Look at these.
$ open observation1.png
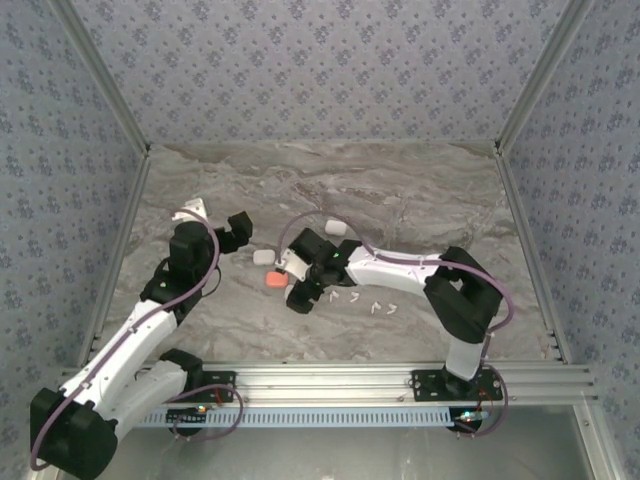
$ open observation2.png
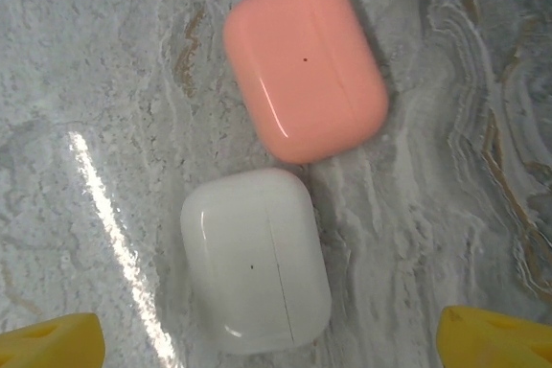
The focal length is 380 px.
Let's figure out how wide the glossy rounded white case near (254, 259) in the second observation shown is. 0.043 meters
